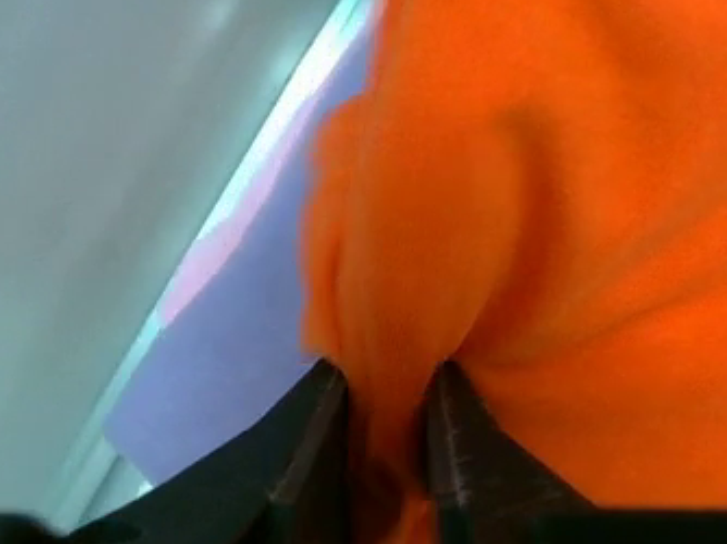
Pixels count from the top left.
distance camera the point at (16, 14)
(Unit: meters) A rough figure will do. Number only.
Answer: 0.27
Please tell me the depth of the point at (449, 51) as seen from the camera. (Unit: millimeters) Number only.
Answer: 159
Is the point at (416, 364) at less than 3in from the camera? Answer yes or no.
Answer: no
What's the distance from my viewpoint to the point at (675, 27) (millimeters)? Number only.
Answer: 166
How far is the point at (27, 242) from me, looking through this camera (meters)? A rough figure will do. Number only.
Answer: 0.31
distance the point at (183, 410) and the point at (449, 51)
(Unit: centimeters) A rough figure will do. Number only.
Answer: 12
